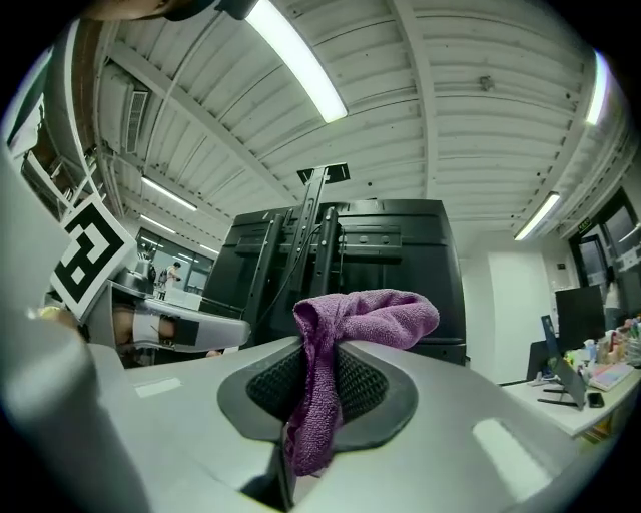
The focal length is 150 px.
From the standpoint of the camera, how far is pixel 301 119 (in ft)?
4.11

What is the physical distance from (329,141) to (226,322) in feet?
6.30

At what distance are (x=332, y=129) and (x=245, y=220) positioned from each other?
1351 millimetres

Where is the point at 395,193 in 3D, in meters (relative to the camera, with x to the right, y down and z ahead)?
(1.093, -0.933, 1.984)

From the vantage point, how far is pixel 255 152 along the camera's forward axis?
5.462 ft

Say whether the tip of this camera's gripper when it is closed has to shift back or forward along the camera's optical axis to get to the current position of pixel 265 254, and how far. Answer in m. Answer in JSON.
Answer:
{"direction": "forward", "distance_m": 0.396}

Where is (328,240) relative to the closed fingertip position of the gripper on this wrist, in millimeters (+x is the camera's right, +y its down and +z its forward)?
(31, -103, 338)

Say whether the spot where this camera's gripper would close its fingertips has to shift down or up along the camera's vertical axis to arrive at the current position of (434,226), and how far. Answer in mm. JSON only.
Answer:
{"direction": "up", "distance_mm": 172}

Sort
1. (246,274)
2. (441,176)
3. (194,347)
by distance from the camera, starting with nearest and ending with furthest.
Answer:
(194,347)
(246,274)
(441,176)

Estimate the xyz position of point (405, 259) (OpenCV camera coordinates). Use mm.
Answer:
(293, 4, 482)

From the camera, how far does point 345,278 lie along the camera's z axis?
517 millimetres

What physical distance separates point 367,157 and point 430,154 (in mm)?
708

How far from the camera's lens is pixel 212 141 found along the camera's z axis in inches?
57.57

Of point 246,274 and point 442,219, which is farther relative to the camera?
point 246,274

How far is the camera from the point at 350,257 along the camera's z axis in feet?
1.49

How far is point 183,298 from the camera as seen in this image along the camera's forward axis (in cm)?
206.7

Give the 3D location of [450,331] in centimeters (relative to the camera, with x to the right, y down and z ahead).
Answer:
(38.6, 21.7, 34.2)

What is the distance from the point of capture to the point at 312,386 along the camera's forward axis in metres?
0.09

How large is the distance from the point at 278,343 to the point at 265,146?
7.114ft

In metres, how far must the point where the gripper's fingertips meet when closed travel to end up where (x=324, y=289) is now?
0.29

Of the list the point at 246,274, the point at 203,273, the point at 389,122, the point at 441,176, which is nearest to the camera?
the point at 246,274

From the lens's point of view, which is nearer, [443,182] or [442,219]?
[442,219]

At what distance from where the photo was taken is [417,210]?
1.818 ft

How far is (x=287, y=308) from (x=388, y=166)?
1959 mm

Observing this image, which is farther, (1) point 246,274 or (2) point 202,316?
(1) point 246,274

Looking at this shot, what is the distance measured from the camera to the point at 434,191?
5.075ft

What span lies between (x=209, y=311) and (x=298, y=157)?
1.90m
